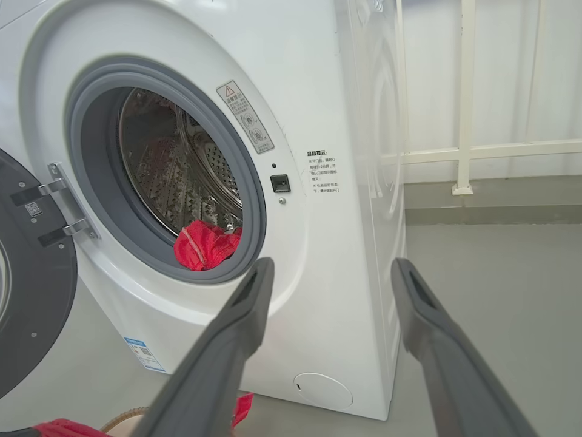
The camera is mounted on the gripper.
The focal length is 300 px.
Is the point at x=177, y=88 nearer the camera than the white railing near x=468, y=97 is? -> yep
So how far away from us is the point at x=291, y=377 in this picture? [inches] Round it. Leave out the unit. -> 19
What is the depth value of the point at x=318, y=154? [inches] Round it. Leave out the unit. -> 11
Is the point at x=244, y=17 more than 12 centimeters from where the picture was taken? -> yep
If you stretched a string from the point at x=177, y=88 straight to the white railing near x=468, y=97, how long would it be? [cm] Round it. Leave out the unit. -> 87
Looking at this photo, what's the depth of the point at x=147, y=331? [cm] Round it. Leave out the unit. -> 61
